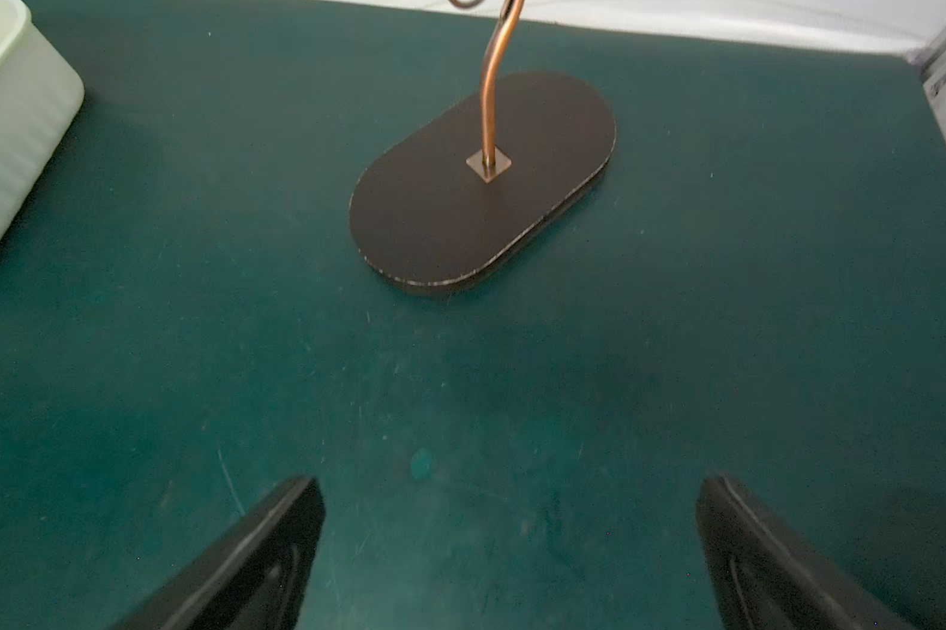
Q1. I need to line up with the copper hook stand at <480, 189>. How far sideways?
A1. Probably 15 millimeters left.

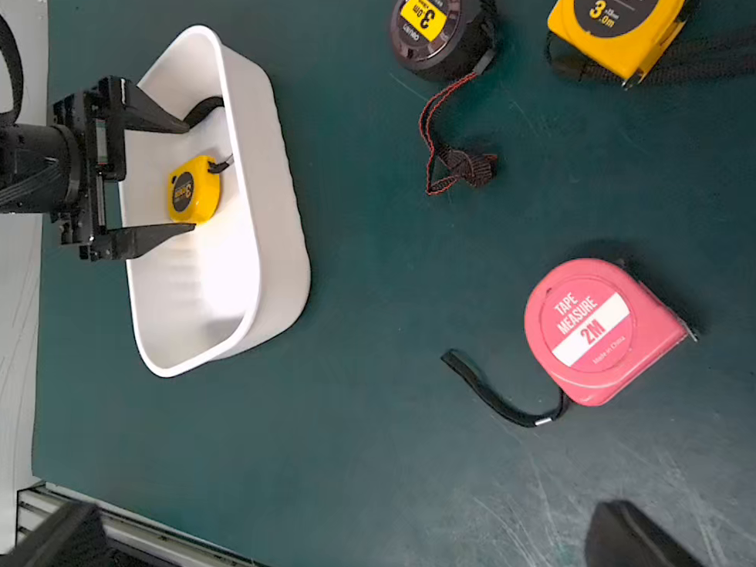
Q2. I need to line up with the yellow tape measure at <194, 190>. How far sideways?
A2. Probably 124 millimeters left.

